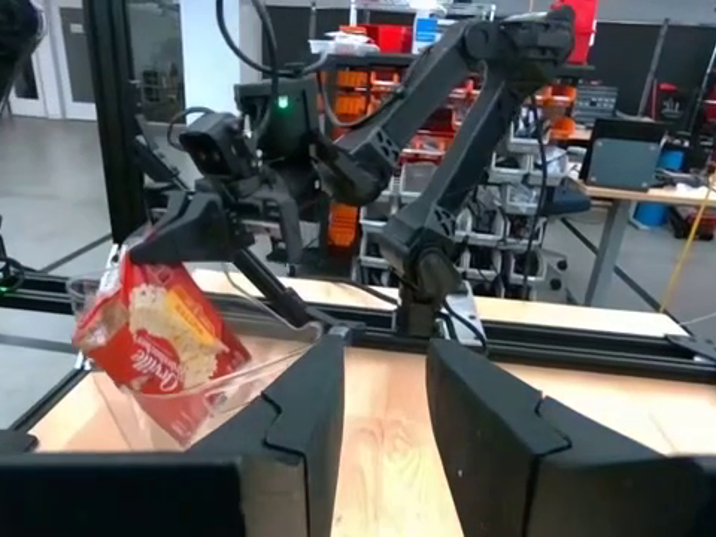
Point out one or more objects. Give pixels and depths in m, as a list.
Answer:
- red snack packet [160, 354]: 0.349 m

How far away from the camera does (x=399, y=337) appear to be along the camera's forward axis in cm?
59.3

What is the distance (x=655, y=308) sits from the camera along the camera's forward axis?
103.47 inches

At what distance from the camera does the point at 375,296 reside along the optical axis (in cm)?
69.9

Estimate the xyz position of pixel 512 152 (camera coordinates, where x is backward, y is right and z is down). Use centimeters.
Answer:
(-197.8, 62.6, -47.1)

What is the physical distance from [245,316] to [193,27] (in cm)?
478.3

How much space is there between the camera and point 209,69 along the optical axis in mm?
4624

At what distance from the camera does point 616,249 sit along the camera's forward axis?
2350mm

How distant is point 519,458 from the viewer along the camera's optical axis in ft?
0.20

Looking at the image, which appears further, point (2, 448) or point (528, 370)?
point (528, 370)

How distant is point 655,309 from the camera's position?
262.8 centimetres

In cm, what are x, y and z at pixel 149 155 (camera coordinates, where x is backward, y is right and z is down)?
(-52.5, -23.3, -12.6)

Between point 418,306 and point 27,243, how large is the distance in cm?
297.5

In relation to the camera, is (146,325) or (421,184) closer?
(146,325)

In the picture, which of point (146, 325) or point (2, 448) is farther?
point (2, 448)

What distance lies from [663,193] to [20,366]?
8.505 ft

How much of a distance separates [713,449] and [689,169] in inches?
95.70

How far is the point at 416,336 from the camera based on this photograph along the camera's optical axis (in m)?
0.59
